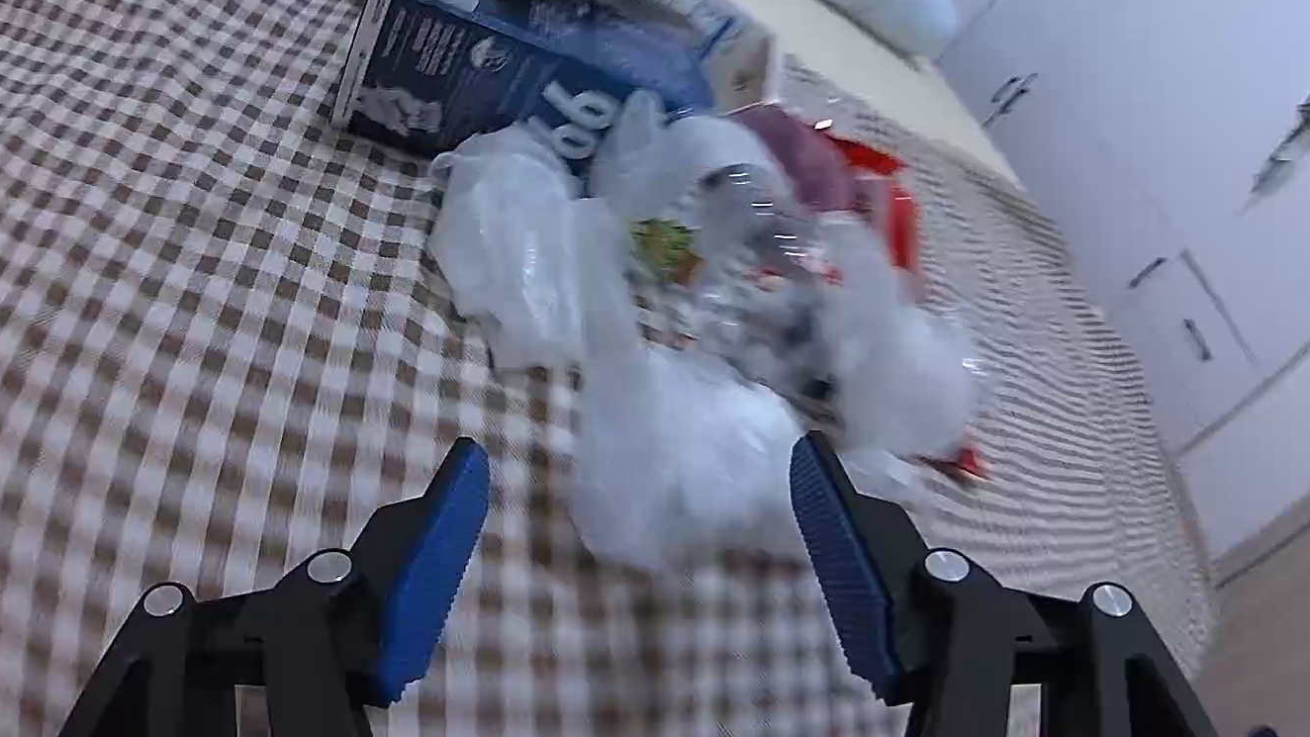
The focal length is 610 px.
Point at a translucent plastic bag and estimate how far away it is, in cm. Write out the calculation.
Location: (506, 248)
Opposite edges: (430, 252), (578, 243)
Span in pixels = sqrt((578 - 430)^2 + (252 - 243)^2) = 148 px
Physical span ≈ 4.3 cm
Distance from the camera = focal length * physical span / span in pixels = 610 * 4.3 / 148 = 17.7 cm
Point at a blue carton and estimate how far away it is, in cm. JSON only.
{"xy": [461, 47], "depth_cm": 16.7}
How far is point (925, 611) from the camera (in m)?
0.065
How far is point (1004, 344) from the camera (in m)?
0.463
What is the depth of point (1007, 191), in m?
0.800
